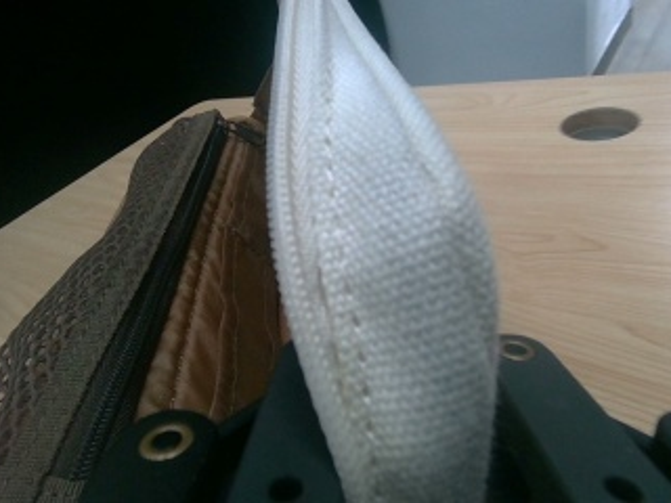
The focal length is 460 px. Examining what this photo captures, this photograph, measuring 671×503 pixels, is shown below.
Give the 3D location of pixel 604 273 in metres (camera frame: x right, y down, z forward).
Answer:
(0.128, 0.010, 0.211)

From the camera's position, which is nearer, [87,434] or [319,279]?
[319,279]

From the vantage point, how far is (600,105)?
0.330 meters

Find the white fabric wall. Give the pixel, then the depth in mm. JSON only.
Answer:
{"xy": [378, 260], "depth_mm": 63}

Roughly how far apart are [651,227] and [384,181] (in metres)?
0.218

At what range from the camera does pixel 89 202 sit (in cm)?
49.8

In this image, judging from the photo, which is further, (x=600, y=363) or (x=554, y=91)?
(x=554, y=91)

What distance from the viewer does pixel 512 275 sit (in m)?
0.229

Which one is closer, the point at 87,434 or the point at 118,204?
the point at 87,434

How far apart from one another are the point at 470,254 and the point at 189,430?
0.153 ft

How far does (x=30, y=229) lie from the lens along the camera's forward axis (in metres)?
0.489

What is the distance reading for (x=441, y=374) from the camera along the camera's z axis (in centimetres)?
6.2

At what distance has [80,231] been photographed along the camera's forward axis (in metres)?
0.444

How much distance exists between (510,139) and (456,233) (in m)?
0.302

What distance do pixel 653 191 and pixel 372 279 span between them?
0.821 feet

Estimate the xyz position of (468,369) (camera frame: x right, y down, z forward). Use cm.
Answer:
(1.9, 1.7, 6.3)

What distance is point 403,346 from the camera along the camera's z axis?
6.2 centimetres

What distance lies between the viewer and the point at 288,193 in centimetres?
6.9
